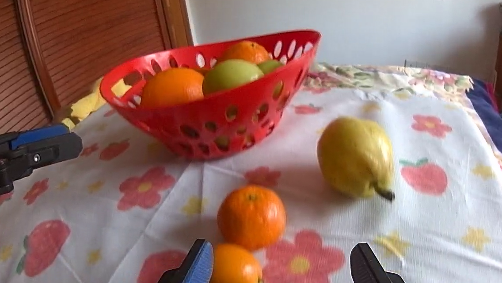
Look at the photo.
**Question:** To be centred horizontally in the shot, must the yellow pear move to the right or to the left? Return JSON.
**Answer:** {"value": "left"}

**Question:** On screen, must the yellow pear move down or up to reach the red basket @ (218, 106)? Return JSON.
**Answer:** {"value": "up"}

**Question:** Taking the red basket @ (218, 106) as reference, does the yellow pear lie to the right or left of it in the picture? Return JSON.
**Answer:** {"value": "right"}

